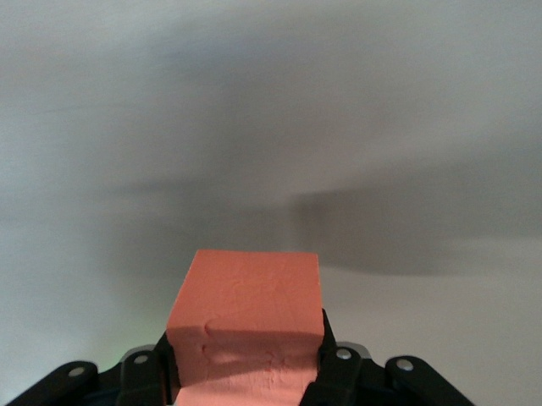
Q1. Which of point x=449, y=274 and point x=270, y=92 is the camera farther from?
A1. Point x=449, y=274, it's more distant.

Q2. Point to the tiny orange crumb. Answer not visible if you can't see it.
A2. not visible

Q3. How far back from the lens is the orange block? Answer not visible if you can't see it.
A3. Somewhere near 5.1 inches.

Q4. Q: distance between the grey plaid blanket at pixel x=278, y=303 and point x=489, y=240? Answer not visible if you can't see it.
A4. not visible

